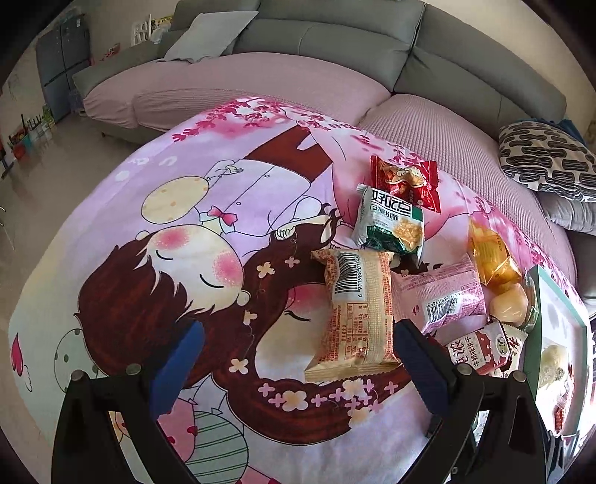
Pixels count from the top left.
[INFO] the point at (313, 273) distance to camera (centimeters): 18
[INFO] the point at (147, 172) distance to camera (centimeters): 20
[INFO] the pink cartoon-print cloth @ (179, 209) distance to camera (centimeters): 18
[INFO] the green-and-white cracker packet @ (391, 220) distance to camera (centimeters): 19
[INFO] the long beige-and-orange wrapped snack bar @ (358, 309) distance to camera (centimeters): 13
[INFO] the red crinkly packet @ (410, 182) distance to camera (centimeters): 20
